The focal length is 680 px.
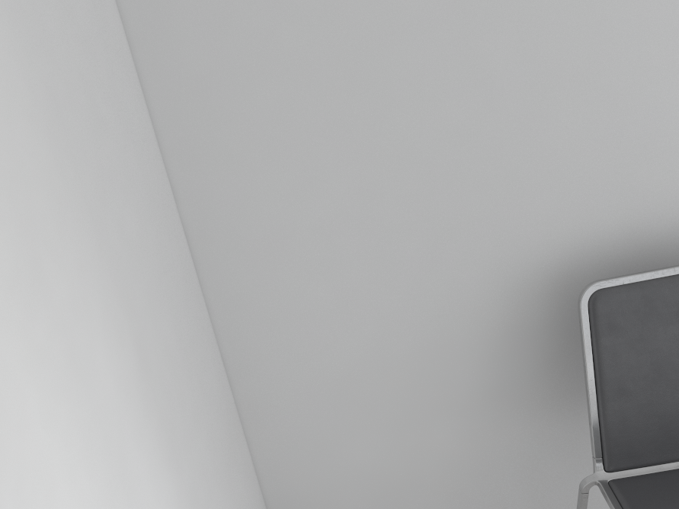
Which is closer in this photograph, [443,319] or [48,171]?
[48,171]

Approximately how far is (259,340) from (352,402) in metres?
0.24

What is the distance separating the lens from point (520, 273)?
1335mm

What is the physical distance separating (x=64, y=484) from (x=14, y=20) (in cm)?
50

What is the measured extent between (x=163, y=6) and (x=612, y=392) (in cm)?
105

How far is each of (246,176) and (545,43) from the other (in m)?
0.58

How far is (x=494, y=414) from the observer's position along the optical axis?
1.45 meters

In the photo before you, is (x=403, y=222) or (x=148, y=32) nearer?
(x=148, y=32)

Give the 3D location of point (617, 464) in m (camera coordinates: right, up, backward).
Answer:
(0.52, -0.40, -1.26)

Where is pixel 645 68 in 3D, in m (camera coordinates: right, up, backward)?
(0.54, 0.33, -1.20)

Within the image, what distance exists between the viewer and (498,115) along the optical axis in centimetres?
122

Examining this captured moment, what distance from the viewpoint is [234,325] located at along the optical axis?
1.36 m

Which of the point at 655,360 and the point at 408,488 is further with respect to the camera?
the point at 408,488

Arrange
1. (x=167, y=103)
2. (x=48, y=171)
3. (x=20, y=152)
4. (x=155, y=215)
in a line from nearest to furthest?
(x=20, y=152), (x=48, y=171), (x=155, y=215), (x=167, y=103)

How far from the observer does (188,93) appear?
1.20 m

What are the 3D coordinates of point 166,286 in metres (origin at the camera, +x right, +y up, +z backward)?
(-0.28, -0.05, -1.11)

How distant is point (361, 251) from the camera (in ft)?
4.30

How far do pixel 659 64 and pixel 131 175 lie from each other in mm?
928

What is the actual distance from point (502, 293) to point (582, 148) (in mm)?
317

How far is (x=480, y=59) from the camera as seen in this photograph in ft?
3.90

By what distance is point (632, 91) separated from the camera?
3.99 ft

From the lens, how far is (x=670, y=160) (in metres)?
1.26

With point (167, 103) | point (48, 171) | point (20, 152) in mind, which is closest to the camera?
point (20, 152)
